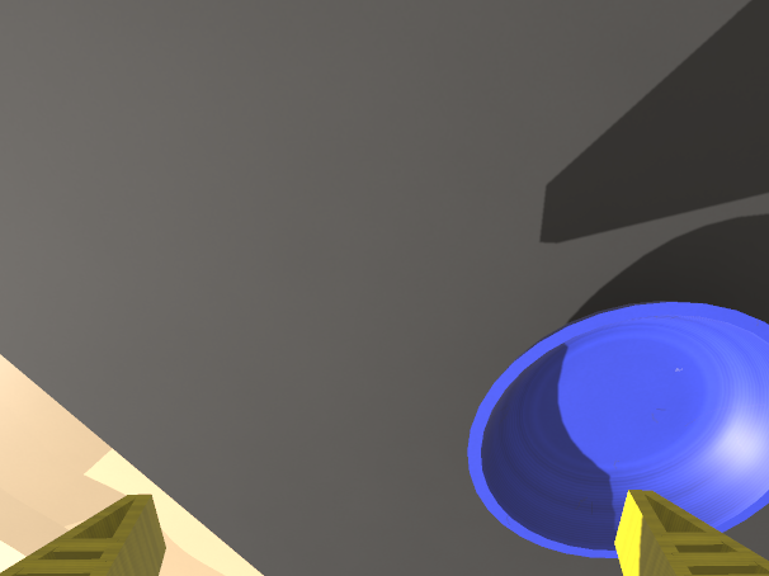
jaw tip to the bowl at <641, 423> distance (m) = 0.081
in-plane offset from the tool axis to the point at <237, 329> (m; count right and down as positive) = -0.036, -0.002
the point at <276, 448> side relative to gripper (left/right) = left
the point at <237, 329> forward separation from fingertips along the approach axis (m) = 0.054
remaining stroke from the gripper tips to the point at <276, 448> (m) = 0.054
